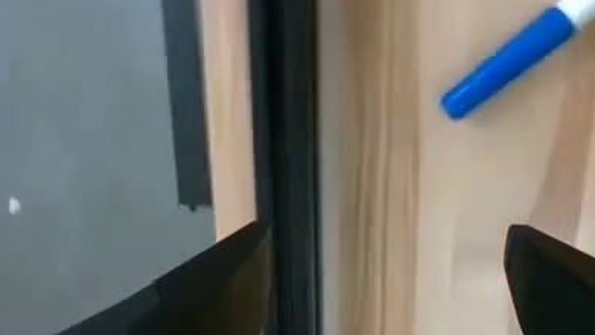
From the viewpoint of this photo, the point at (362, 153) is 17.9 centimeters away.
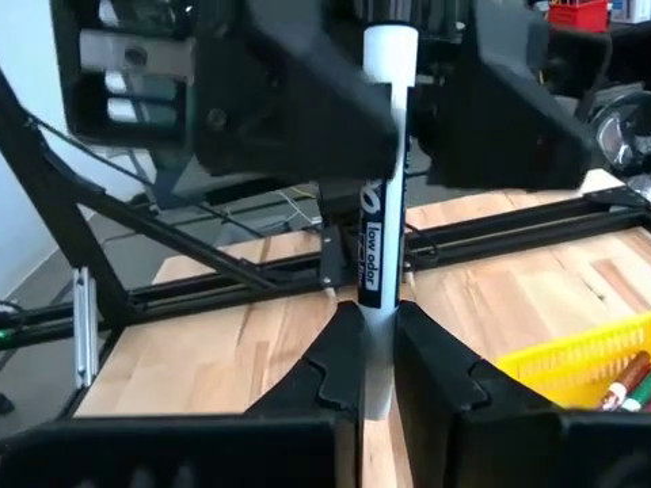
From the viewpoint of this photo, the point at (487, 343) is 45.4 centimeters away.
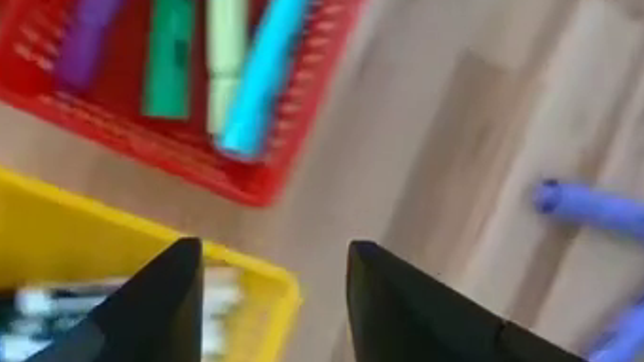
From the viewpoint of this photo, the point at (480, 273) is 30.3 centimeters away.
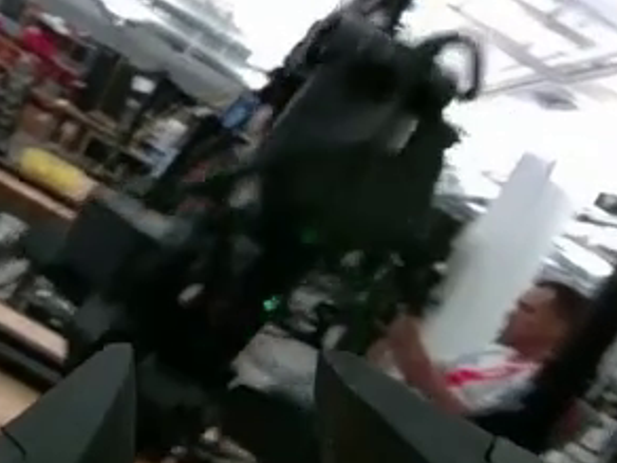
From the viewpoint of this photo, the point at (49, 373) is 69.0 centimeters away.
